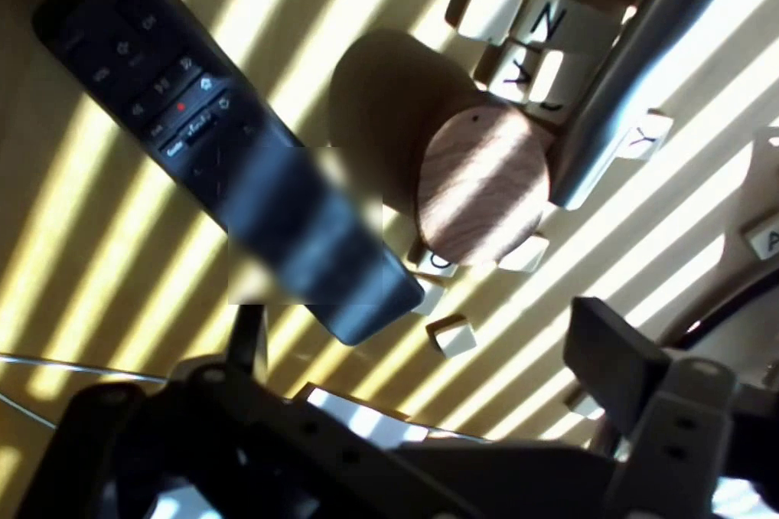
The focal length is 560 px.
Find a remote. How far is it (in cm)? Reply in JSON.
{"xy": [118, 30], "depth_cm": 18.5}
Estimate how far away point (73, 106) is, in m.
0.217
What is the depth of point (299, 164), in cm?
21.2
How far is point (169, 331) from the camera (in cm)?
28.4
